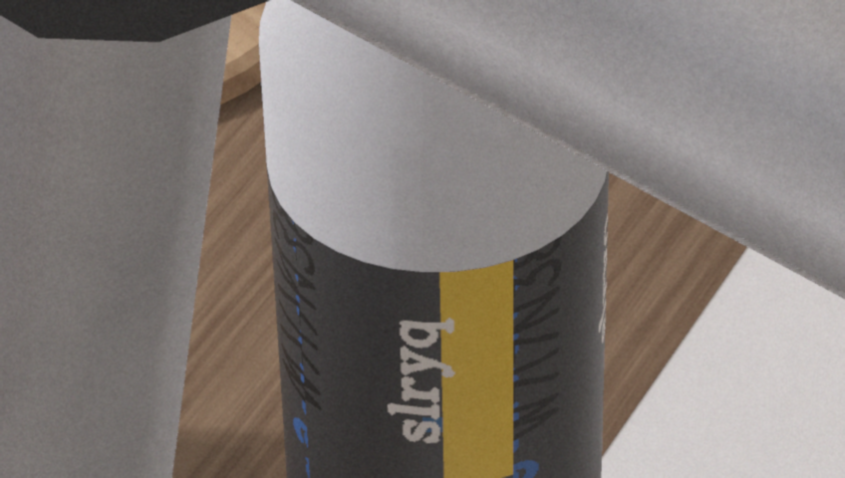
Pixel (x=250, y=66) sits 1.027 meters from the camera.
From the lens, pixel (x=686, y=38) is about 0.402 meters away.
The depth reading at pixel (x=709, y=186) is 0.413 meters.
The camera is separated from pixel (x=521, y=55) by 0.415 meters.
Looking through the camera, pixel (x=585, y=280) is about 0.789 meters away.
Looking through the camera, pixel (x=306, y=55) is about 0.743 meters away.
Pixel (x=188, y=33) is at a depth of 0.481 meters.
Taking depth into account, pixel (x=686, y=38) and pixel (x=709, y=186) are 0.020 meters apart.
